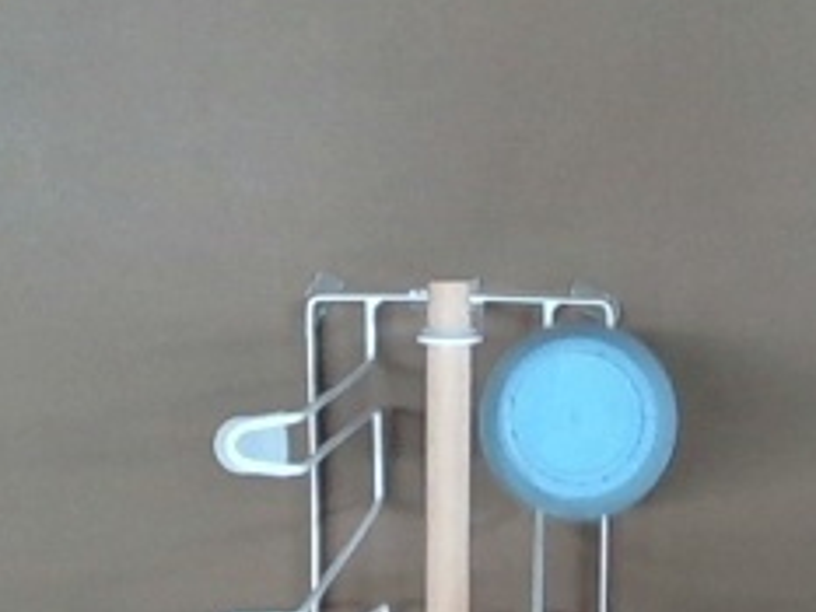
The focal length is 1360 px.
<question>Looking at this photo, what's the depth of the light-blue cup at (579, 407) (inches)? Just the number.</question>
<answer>17.4</answer>
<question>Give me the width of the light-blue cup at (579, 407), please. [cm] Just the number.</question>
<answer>6.4</answer>
